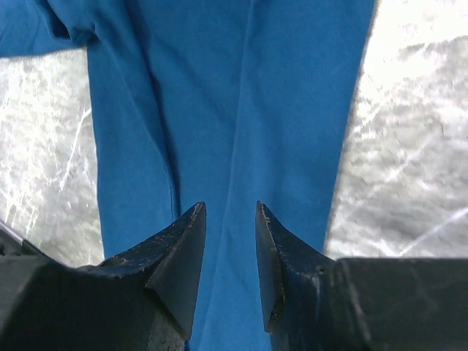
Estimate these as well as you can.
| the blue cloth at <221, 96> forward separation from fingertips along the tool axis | 9.8 centimeters |
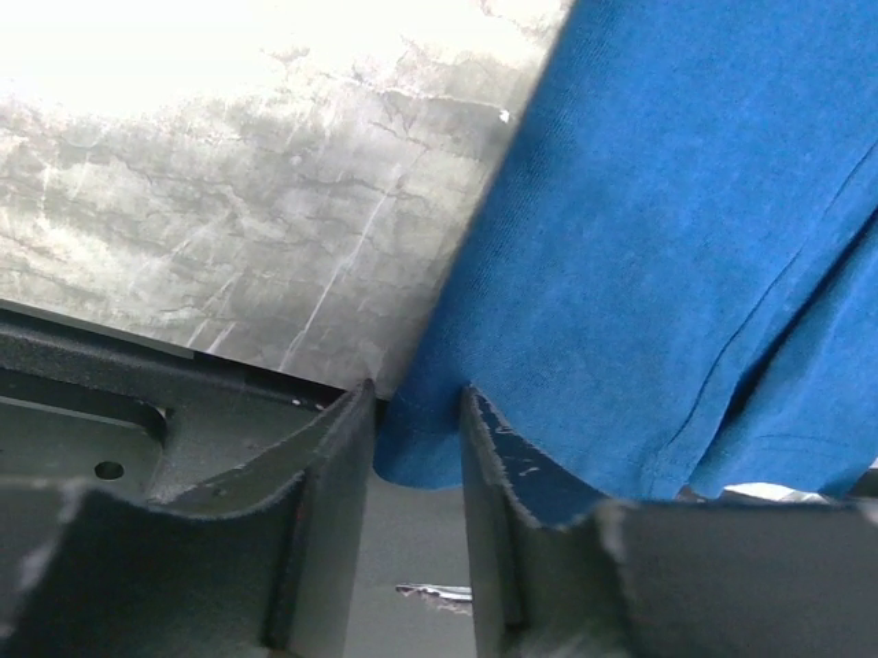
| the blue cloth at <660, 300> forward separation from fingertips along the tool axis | 2.4 centimeters |
